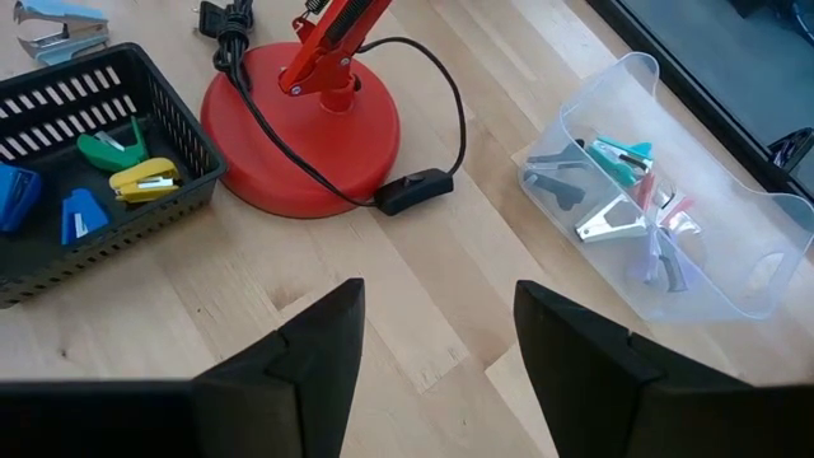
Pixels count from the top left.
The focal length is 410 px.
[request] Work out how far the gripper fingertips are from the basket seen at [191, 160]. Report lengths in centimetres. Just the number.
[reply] 24.1
